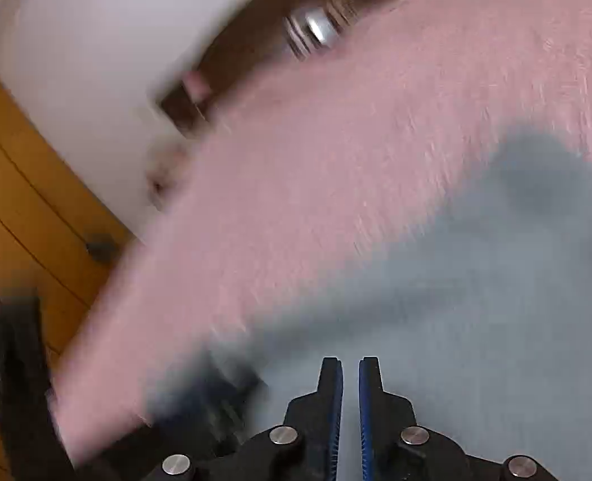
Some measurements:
What depth would a depth sensor at the camera report for the spot at x=116, y=412 (inches)? Roughly 12.7 inches.
Let me know the depth of the spot at x=550, y=400. Answer in inches. Around 3.5 inches.
Tell me whether the spot at x=538, y=418 is closer to the camera than the spot at x=483, y=335. Reply YES or NO. YES
